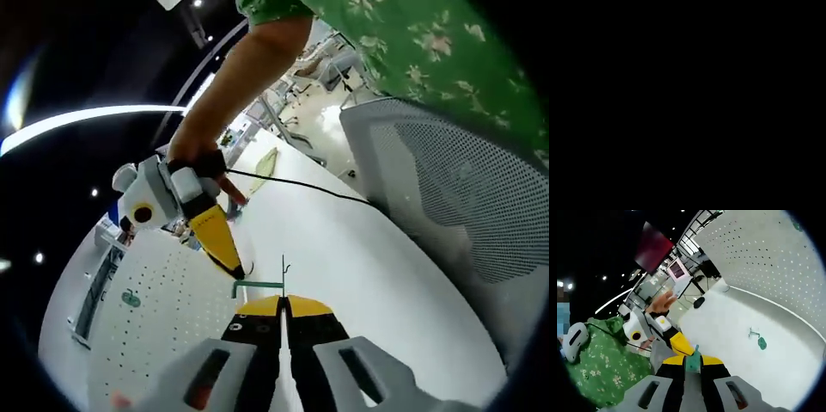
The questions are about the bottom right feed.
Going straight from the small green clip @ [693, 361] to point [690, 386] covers 24.7cm.
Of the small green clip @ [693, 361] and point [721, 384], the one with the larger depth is the small green clip @ [693, 361].
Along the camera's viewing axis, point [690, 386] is 27.8cm out.
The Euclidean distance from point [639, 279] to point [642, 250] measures 535.2cm.
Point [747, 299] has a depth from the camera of 37.1cm.
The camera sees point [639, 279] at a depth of 469.0cm.
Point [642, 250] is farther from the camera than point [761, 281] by 34.6cm.
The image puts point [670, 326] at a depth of 16.9cm.
